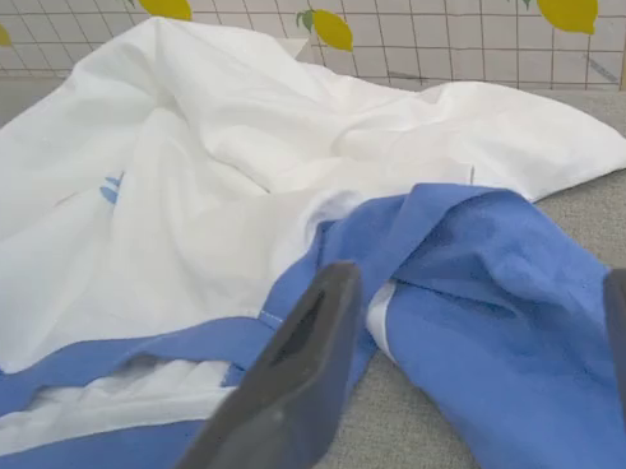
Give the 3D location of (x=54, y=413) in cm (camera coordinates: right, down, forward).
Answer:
(-8.7, 6.2, 24.2)

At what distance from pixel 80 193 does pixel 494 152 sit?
0.194m

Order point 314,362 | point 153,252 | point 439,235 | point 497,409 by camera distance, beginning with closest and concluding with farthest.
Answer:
1. point 314,362
2. point 497,409
3. point 439,235
4. point 153,252

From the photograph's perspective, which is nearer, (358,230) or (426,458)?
(426,458)

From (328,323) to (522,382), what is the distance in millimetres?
124

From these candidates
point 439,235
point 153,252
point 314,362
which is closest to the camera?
point 314,362

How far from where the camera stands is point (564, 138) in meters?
0.279

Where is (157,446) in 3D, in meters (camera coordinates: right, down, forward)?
(-0.049, 0.070, 0.224)

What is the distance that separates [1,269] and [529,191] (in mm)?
221

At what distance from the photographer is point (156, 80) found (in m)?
0.366

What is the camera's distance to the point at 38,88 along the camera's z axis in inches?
19.20

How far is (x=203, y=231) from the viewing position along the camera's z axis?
28.0 cm

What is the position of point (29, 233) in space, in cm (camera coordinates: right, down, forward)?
(-11.6, 0.0, 29.7)

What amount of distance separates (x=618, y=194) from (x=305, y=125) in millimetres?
153

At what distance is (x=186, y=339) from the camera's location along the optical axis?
0.807 ft

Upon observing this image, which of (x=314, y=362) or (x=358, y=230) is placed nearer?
(x=314, y=362)

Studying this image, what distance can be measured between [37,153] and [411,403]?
250 millimetres

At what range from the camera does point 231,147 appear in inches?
12.35

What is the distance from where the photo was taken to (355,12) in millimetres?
901

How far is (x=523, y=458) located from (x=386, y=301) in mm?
72

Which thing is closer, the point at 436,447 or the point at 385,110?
the point at 436,447

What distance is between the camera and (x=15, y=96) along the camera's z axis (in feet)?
1.591

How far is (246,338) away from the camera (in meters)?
0.235
